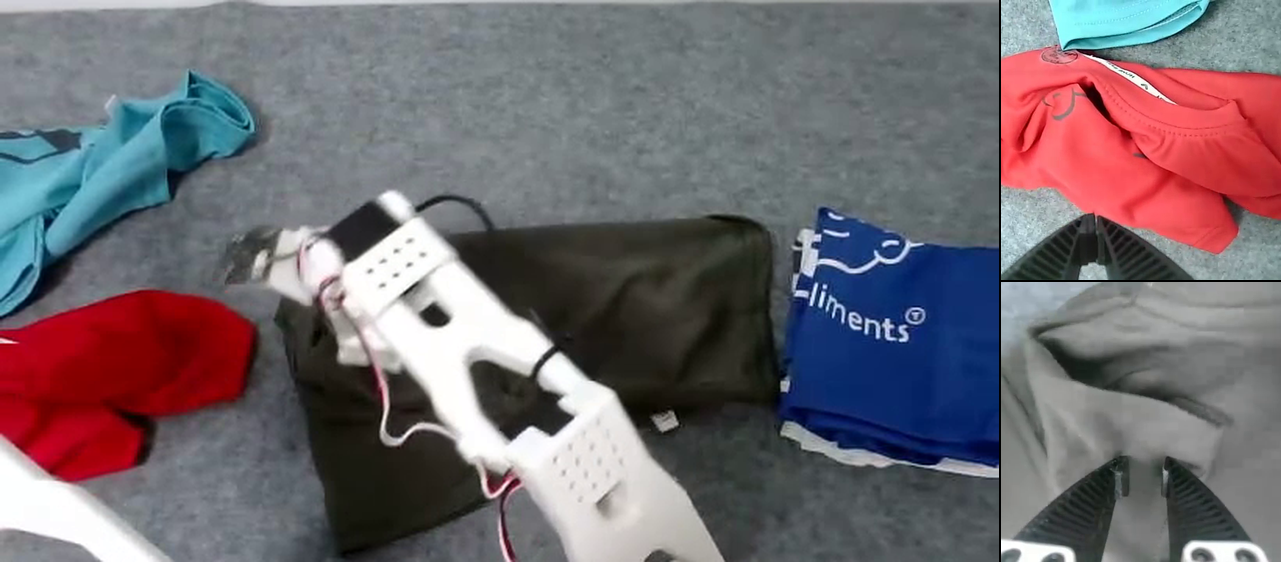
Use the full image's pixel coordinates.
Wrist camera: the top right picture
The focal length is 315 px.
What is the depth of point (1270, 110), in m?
0.196
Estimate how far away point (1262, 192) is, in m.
0.197
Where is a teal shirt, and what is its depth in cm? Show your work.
Position in the image: (1121, 17)
Edge pixels: (1055, 25), (1188, 25)
Apparent size = 1188 − 1055 = 133 px
True size ≈ 8.9 cm
Depth = focal length × true size / apparent size = 315 × 8.9 / 133 = 21.1 cm
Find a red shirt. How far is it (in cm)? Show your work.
Position in the image: (1157, 161)
Edge pixels: (1137, 227), (1159, 68)
Apparent size = √((1159 − 1137)² + (227 − 68)²) = 161 px
True size ≈ 10.7 cm
Depth = focal length × true size / apparent size = 315 × 10.7 / 161 = 20.9 cm
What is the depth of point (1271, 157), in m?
0.191
